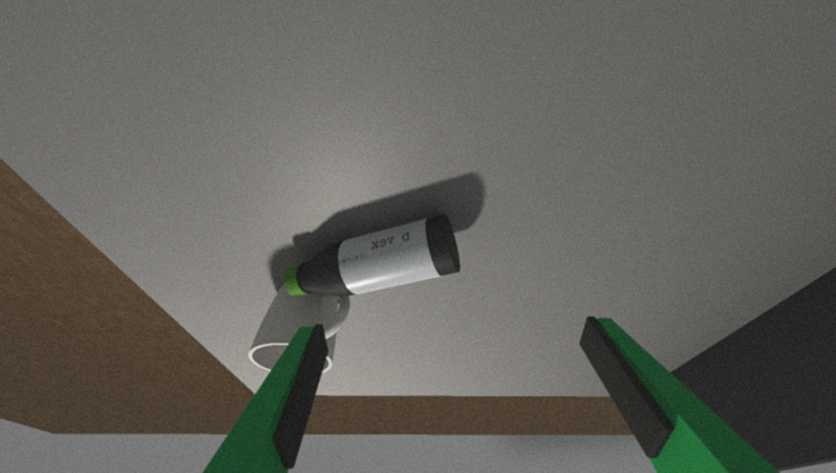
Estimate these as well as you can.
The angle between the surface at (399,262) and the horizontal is 34°.
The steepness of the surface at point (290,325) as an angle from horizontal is 87°.
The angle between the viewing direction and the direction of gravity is 47°.
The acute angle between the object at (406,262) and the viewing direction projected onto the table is 70°.
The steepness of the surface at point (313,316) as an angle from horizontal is 85°.
